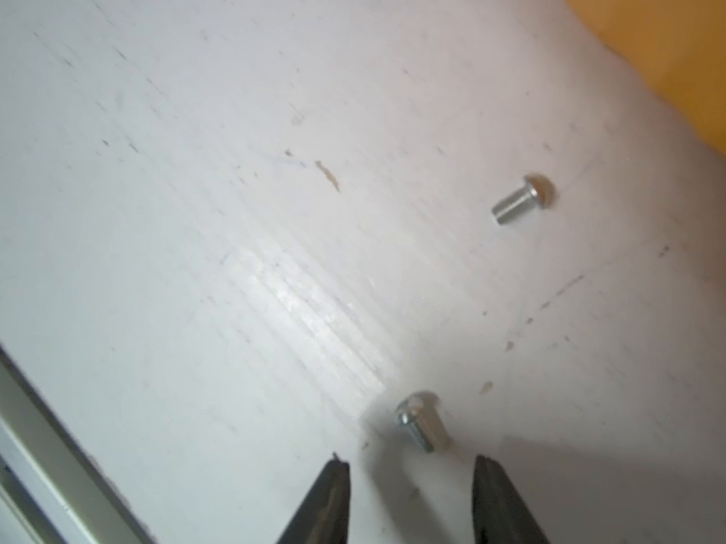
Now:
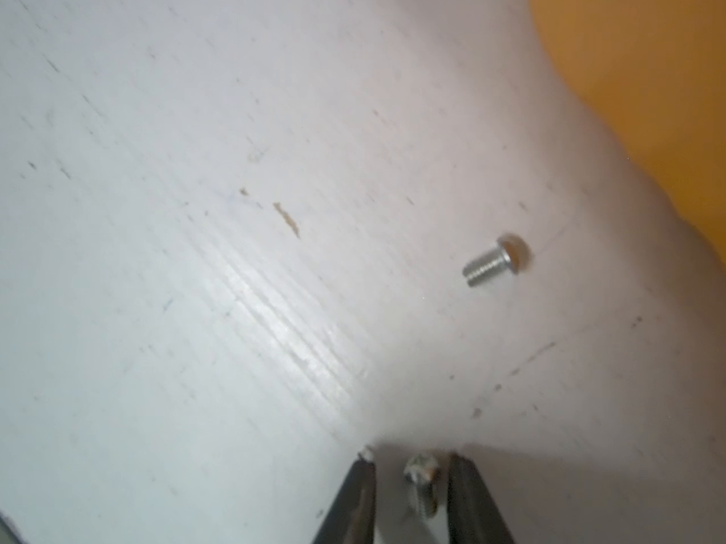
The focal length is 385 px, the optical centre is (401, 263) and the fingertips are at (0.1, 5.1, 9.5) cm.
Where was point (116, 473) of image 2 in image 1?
[182, 413]
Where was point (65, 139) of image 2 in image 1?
[132, 118]
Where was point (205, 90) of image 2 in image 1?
[252, 65]
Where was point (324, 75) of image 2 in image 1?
[358, 42]
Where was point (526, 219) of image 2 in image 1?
[551, 159]
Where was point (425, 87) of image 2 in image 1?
[451, 44]
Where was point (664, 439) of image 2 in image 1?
[696, 364]
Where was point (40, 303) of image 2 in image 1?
[114, 264]
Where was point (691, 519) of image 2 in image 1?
out of view
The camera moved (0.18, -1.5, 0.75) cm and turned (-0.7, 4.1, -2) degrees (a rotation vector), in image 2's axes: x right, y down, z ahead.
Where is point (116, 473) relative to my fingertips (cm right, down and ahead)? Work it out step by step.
Same point in image 1: (182, 413)
Lens distortion: small
Corrected for the turn = (182, 413) rotated by (0.7, -4.1, 2) degrees = (140, 406)
Disparity in y = 406 - 473 = -67 px
Pixels from centre = 406 - 263 = 143 px
Depth = (focal length * move down - pixels from centre * move ahead) / disparity = (385 * (-1.5) - 143 * 0.75) / (-67) = (-577.5 - 107.25) / (-67) = -684.75 / (-67) = 10.2 cm
Right of the camera ~ -7.6 cm
Down from the camera ~ 5.2 cm
Offset = (right, down, depth) - fingertips = (-7.6, 5.2, 10.2) - (0.1, 5.1, 9.5) = (-7.7, 0.1, 0.7) cm
Between the fingers? no
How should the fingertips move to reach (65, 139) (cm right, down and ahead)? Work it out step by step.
Same point in image 1: (132, 118)
Lens distortion: small
Corrected for the turn = (132, 118) rotated by (0.7, -4.1, 2) degrees = (93, 94)
Disparity in y = 94 - 139 = -45 px
Pixels from centre = 94 - 263 = -169 px
Depth = (focal length * move down - pixels from centre * move ahead) / disparity = (385 * (-1.5) - (-169) * 0.75) / (-45) = (-577.5 - (-126.75)) / (-45) = -450.75 / (-45) = 10.0 cm
Right of the camera ~ -8.8 cm
Down from the camera ~ -3.0 cm
Offset = (right, down, depth) - fingertips = (-8.8, -3.0, 10.0) - (0.1, 5.1, 9.5) = (-8.9, -8.1, 0.5) cm
Between the fingers? no
